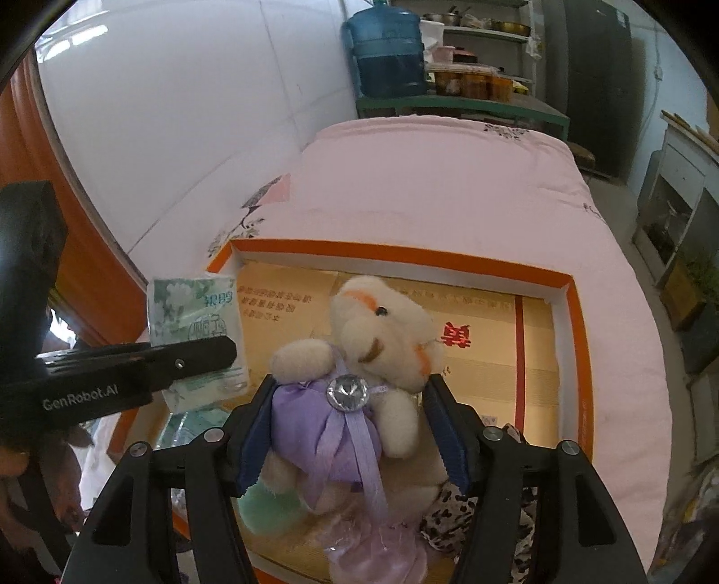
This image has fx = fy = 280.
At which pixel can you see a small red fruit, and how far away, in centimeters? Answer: No small red fruit in view, so I can't say.
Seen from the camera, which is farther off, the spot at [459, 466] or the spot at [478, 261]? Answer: the spot at [478, 261]
